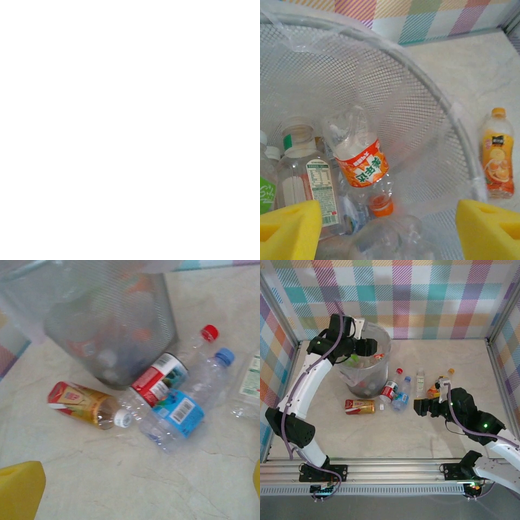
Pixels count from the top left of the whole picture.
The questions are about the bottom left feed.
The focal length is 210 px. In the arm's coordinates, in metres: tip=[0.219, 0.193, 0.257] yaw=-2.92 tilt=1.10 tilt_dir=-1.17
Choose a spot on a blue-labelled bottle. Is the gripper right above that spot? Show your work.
Blue-labelled bottle: at (182, 411)
Spot straight below the gripper: (209, 515)
Gap right in the image: about -0.010 m
Gap up in the image: about 0.126 m
Image right, in the arm's axes = (cos(yaw), sin(yaw)) = (cos(-2.92), sin(-2.92)) = (-0.976, -0.220)
Image up, in the arm's axes = (-sin(yaw), cos(yaw)) = (0.220, -0.976)
Move = gap right * image right + gap up * image up = -0.010 * (-0.976, -0.220) + 0.126 * (0.220, -0.976) = (0.037, -0.121) m
Goal = tip + move = (0.219, 0.193) + (0.037, -0.121) = (0.256, 0.072) m
Length of the move = sqrt(0.037^2 + (-0.121)^2) = 0.127 m
Lined up (within 0.02 m)? 0.127 >= 0.02, so no
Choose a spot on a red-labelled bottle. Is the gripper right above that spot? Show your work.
Red-labelled bottle: at (161, 376)
Spot straight below the gripper: (209, 515)
Gap right in the image: about -0.040 m
Gap up in the image: about 0.201 m
Image right, in the arm's axes = (cos(yaw), sin(yaw)) = (cos(-2.92), sin(-2.92)) = (-0.976, -0.220)
Image up, in the arm's axes = (-sin(yaw), cos(yaw)) = (0.220, -0.976)
Move = gap right * image right + gap up * image up = -0.040 * (-0.976, -0.220) + 0.201 * (0.220, -0.976) = (0.083, -0.187) m
Goal = tip + move = (0.219, 0.193) + (0.083, -0.187) = (0.302, 0.006) m
Length of the move = sqrt(0.083^2 + (-0.187)^2) = 0.205 m
Lined up (within 0.02 m)? 0.205 >= 0.02, so no
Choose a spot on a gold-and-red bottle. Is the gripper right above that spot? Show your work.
Gold-and-red bottle: at (82, 403)
Spot straight below the gripper: (209, 515)
Gap right in the image: about -0.187 m
Gap up in the image: about 0.176 m
Image right, in the arm's axes = (cos(yaw), sin(yaw)) = (cos(-2.92), sin(-2.92)) = (-0.976, -0.220)
Image up, in the arm's axes = (-sin(yaw), cos(yaw)) = (0.220, -0.976)
Move = gap right * image right + gap up * image up = -0.187 * (-0.976, -0.220) + 0.176 * (0.220, -0.976) = (0.221, -0.131) m
Goal = tip + move = (0.219, 0.193) + (0.221, -0.131) = (0.440, 0.062) m
Length of the move = sqrt(0.221^2 + (-0.131)^2) = 0.257 m
Lined up (within 0.02 m)? 0.257 >= 0.02, so no
